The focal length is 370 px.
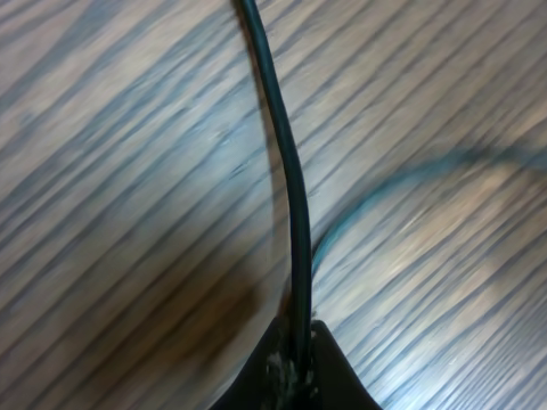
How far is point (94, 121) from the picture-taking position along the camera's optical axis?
0.381ft

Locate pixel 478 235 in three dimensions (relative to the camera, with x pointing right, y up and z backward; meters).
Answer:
(0.075, -0.011, -0.130)

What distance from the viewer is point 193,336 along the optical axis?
0.115 metres

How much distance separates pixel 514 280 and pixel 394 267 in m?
0.049

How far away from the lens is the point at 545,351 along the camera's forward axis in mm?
130

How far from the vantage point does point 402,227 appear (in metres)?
0.126

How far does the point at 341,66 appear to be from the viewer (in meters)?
0.127

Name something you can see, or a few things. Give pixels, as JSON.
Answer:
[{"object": "cable", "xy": [293, 195]}]

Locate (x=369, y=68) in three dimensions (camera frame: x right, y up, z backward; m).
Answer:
(0.034, 0.048, -0.128)

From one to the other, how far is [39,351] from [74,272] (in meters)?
0.024

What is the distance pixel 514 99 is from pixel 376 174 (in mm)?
66

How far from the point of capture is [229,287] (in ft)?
0.386

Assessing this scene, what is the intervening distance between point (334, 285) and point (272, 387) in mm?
63

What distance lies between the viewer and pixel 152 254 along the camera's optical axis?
116 millimetres

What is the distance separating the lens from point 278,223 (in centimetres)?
12.1
